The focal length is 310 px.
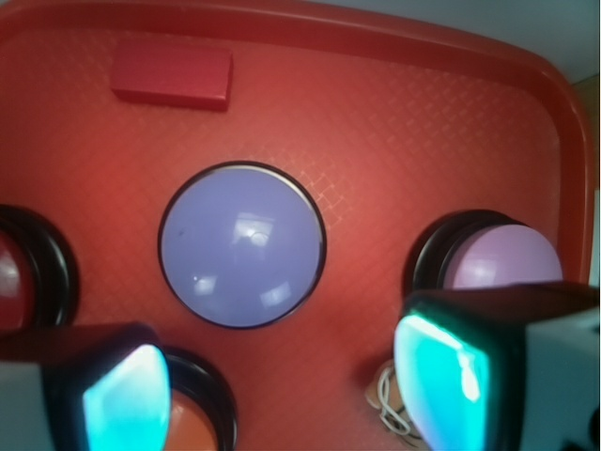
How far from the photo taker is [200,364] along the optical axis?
0.16 meters

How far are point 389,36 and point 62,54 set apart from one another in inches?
7.28

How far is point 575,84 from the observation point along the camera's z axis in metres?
0.18

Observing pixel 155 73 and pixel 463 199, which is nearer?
pixel 155 73

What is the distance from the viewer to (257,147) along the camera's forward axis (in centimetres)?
17.1

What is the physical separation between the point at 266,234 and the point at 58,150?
0.410 ft

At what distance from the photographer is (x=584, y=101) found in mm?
178

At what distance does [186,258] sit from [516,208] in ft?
0.65

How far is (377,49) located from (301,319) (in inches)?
6.35

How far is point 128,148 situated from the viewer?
0.538 ft

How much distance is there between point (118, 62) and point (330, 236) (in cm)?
14.5

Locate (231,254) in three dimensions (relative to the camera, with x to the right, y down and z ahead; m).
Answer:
(-0.023, 0.010, 0.134)

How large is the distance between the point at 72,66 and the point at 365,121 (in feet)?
0.55

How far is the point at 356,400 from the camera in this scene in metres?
0.17

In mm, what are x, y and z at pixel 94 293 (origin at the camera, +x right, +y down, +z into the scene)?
(-102, 34, 161)

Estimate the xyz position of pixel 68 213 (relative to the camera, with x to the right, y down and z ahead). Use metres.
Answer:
(-0.116, -0.009, 0.160)

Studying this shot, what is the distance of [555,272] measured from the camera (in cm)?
15.4

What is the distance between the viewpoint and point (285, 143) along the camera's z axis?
0.17 m

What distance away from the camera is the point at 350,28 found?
166 mm
